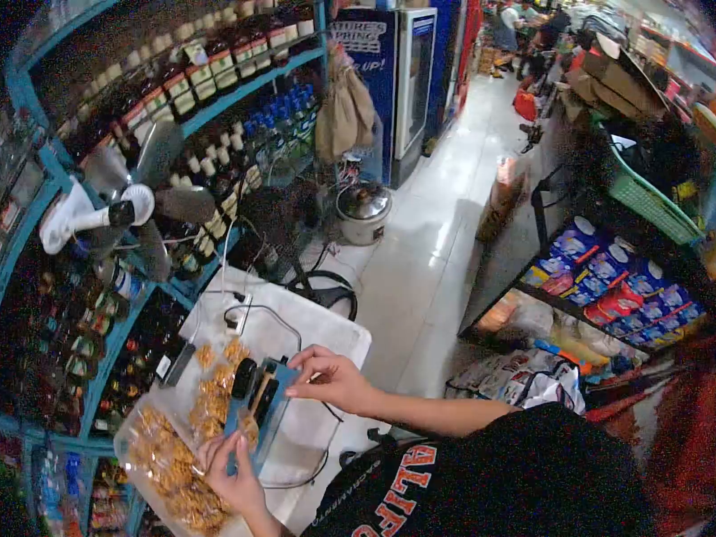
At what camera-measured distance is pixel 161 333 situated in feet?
2.31

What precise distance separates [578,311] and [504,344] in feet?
1.16

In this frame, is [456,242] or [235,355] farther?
[456,242]

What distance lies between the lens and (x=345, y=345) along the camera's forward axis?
586 millimetres

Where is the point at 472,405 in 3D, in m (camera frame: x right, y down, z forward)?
(0.137, 0.165, 0.282)

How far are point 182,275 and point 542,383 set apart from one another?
1.17 m

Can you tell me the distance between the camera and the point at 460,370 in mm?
1124

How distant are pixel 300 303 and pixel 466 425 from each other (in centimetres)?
50.0

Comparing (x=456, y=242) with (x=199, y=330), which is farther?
(x=456, y=242)

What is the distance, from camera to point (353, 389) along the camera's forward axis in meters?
0.28

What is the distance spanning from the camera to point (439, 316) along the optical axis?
4.588 ft

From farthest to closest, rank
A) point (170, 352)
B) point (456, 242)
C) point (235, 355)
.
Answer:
point (456, 242)
point (170, 352)
point (235, 355)

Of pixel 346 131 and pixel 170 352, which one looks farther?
pixel 346 131

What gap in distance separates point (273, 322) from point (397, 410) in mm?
440

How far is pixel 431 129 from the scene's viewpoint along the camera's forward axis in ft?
5.78

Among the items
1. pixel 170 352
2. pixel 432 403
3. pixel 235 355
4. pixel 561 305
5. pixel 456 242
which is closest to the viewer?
pixel 432 403

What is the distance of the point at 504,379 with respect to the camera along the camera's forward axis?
71.0cm

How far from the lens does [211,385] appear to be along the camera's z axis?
521 millimetres

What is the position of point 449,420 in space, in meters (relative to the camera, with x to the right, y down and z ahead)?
(0.107, 0.179, 0.276)

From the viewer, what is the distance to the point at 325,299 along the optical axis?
4.505 feet

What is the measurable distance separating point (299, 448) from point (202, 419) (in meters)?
0.23

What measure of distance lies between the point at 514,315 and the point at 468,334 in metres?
0.30

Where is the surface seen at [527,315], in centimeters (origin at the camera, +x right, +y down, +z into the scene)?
(67.6, 18.9, 94.2)
